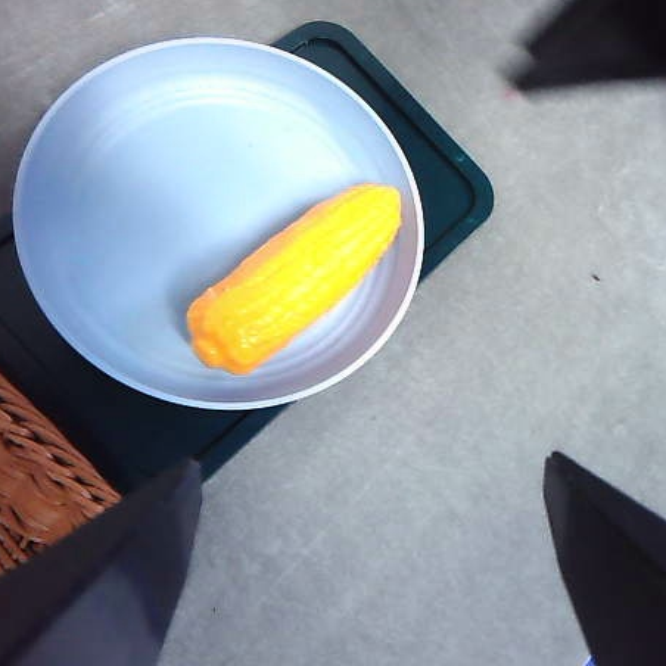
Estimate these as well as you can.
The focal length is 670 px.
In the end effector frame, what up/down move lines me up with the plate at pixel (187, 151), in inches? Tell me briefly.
Just 1.0 inches up.

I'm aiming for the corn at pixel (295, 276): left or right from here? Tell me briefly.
Left, that's it.

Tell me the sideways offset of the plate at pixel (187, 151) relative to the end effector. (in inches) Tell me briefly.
4.2 inches to the left, roughly.

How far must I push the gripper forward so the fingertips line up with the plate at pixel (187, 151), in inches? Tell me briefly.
The plate at pixel (187, 151) is 11.0 inches ahead.

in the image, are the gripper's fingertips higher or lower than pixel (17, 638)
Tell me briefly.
The gripper's fingertips are higher in the image.

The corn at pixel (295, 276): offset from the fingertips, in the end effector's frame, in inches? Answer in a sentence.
Go 1.6 inches to the left, 1.2 inches down and 8.5 inches forward.

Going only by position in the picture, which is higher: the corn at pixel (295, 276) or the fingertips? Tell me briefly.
The corn at pixel (295, 276) is higher in the picture.

